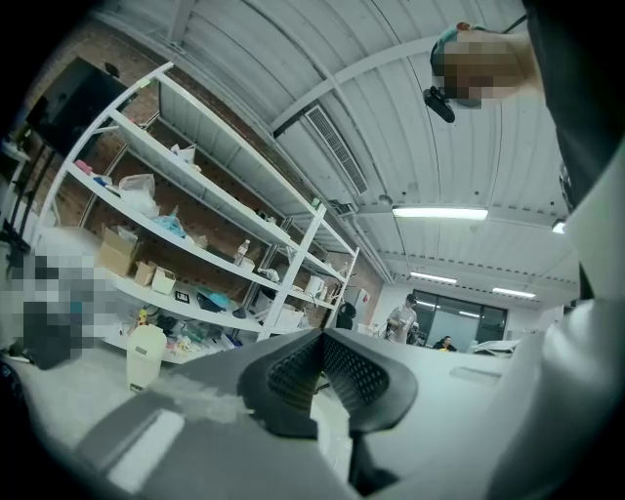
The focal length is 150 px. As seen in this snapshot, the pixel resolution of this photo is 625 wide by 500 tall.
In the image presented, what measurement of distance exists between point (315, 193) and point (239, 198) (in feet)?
3.69

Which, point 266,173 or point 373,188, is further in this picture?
point 373,188

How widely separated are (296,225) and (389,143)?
1572mm

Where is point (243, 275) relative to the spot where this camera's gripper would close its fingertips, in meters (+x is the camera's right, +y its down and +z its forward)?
(-0.567, 0.121, 0.936)

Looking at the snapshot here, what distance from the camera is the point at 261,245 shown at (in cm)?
176.1

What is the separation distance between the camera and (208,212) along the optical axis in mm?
1283

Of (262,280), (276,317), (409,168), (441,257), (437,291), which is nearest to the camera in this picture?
(262,280)

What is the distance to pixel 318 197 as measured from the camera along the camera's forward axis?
2228 mm

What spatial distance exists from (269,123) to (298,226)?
55.66 inches

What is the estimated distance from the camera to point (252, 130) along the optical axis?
1432mm

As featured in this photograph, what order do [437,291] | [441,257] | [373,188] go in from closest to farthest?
[373,188], [441,257], [437,291]

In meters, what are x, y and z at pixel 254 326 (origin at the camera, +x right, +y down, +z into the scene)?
(-0.547, 0.642, 1.150)

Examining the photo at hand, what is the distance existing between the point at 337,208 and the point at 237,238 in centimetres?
170.5

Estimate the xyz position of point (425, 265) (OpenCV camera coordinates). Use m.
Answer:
(2.652, 0.299, 3.156)

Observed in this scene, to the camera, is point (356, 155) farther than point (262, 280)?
Yes

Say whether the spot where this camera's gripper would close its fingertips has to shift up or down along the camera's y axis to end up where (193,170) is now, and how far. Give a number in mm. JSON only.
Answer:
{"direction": "up", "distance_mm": 572}

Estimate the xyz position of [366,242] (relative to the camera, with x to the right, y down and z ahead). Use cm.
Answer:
(102.5, -21.4, 297.2)

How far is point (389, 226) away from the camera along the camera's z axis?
282.1 cm

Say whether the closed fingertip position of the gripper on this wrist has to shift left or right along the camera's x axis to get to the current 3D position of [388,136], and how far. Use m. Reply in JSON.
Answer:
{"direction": "right", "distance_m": 0.786}

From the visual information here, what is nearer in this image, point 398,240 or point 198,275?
point 198,275

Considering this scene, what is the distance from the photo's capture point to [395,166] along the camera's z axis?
1.62 metres

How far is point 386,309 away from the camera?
4901 millimetres

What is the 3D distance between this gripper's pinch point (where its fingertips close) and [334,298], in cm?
206.8

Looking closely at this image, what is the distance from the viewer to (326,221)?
2.58 m

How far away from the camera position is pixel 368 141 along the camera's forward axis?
1.39m

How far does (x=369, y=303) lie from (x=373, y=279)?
81.3 cm

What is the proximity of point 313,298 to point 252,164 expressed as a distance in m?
1.49
